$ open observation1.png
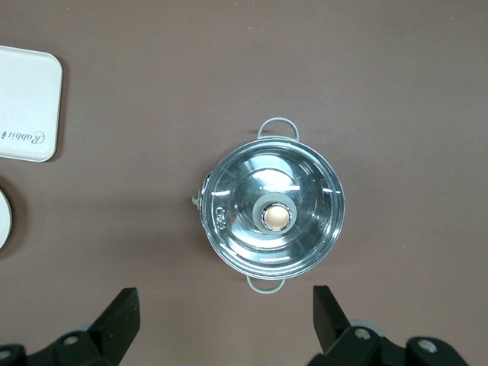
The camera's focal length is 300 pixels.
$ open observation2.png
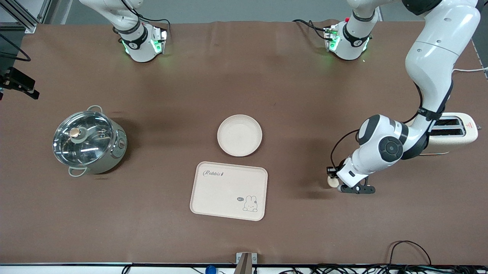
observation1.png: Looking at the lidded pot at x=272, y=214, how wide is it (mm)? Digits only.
244
